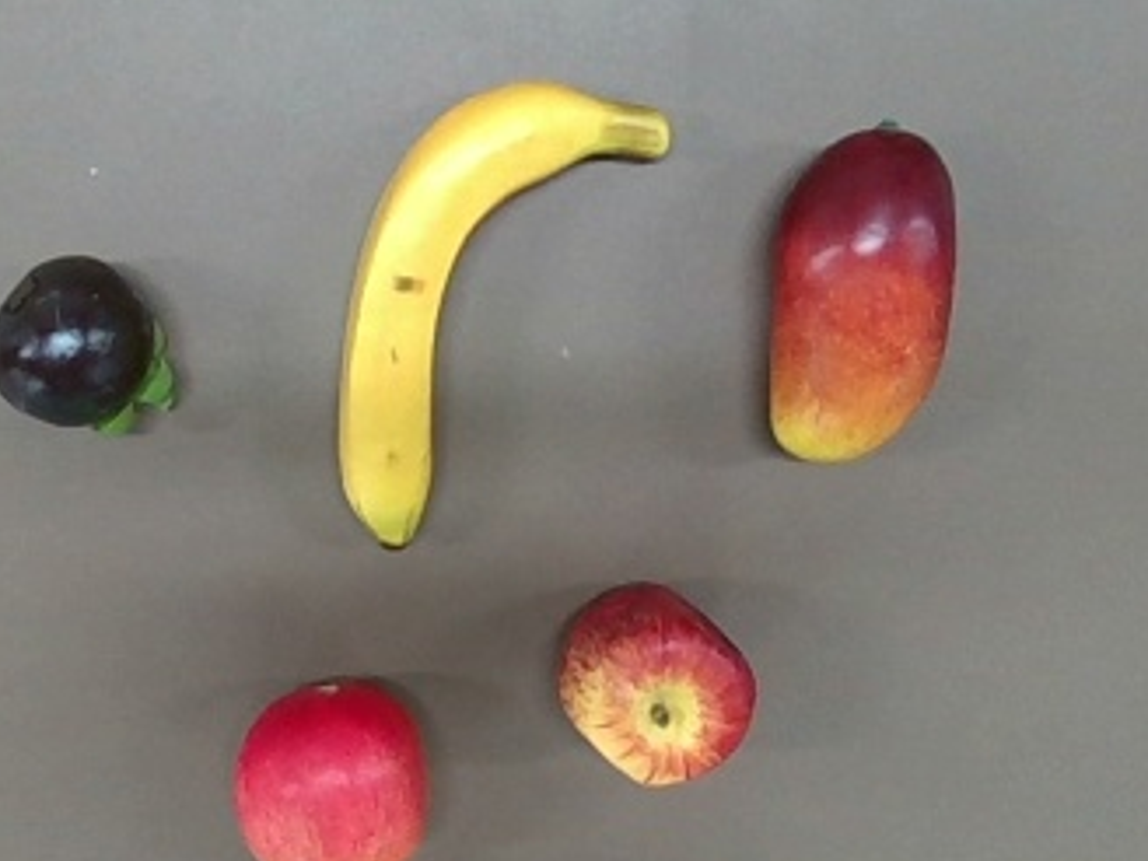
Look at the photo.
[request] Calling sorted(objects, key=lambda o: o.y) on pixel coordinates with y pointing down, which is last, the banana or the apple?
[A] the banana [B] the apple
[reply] B
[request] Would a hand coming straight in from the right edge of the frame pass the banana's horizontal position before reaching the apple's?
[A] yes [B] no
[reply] B
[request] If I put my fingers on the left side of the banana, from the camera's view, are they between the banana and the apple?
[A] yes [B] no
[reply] B
